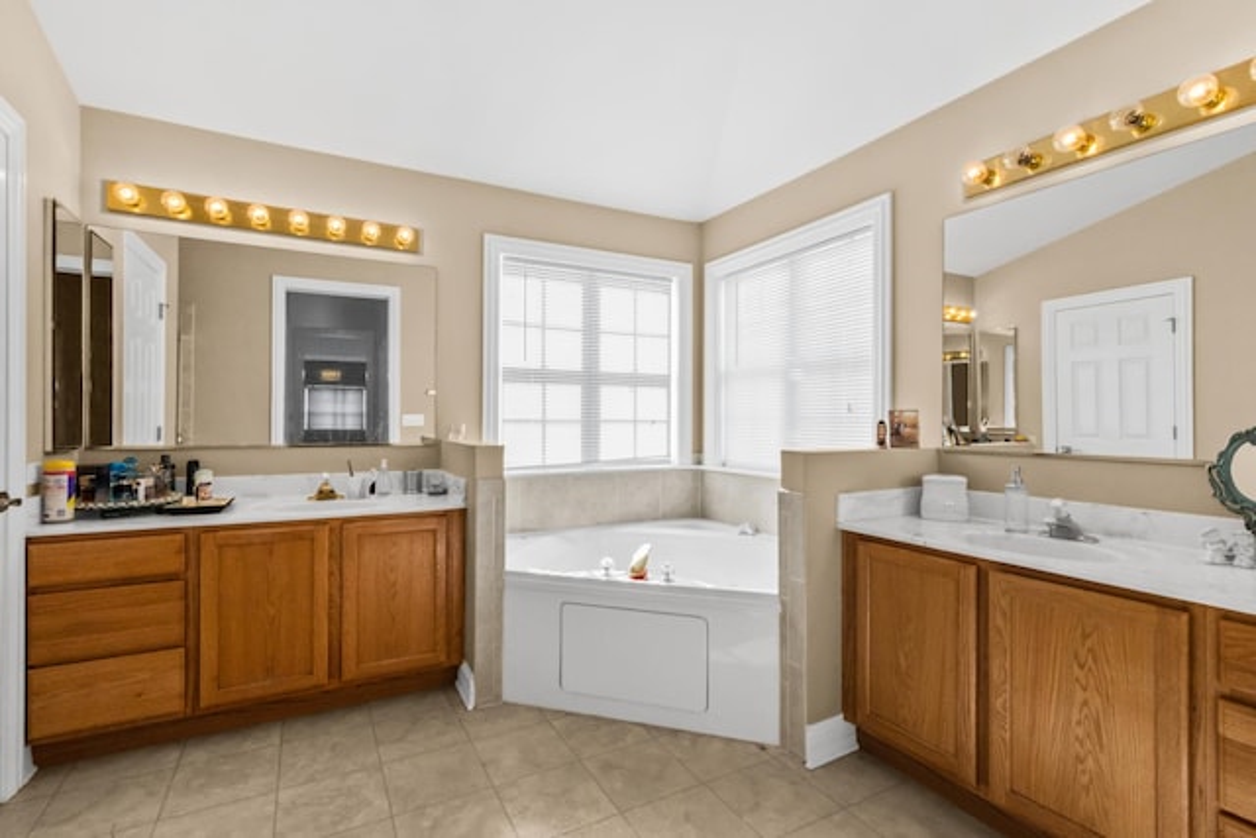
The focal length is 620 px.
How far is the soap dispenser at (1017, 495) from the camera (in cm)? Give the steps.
Opposite edges: (1016, 467), (1016, 532)
Real span: about 24.1 cm
Span in the image = 532 - 467 = 65 px
Distance from the camera = focal length * real span / span in the image = 620 * 24.1 / 65 = 229.9 cm
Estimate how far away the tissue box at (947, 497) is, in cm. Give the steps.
Opposite edges: (919, 498), (968, 498)
Real span: about 18.9 cm
Span in the image = 968 - 919 = 49 px
Distance from the camera = focal length * real span / span in the image = 620 * 18.9 / 49 = 239.1 cm
